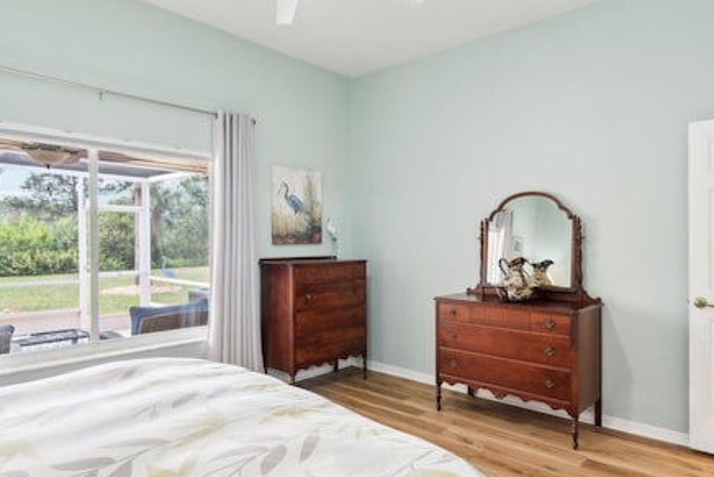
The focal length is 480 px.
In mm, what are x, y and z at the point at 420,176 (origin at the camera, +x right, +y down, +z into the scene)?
(582, -559, 4304)

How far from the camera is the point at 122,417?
1.64m

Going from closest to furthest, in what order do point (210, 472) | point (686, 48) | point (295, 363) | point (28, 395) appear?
point (210, 472) → point (28, 395) → point (686, 48) → point (295, 363)

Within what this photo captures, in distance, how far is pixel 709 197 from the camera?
8.53 ft

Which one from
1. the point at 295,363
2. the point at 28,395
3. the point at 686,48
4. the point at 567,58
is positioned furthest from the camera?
the point at 295,363

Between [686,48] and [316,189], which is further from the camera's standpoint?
[316,189]

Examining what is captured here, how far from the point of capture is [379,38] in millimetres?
3921

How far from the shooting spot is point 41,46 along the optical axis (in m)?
3.15

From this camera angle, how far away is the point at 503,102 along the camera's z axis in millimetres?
3701

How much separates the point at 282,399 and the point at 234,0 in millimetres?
2810

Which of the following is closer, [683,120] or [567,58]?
[683,120]

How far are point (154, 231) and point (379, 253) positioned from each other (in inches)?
76.5

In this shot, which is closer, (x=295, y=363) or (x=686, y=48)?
(x=686, y=48)

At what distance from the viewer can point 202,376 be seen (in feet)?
6.85

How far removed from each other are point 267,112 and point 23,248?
2.02 metres

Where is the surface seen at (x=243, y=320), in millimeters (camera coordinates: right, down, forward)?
(-877, 648, 3917)

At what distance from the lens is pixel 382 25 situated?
12.1ft

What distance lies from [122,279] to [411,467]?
2970 millimetres

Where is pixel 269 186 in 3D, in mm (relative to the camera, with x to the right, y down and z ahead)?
(-737, -452, 4279)

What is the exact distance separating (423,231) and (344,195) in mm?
1022

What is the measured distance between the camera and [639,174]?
9.79 feet

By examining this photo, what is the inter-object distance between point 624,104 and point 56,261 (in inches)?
152

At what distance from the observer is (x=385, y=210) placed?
4595 mm
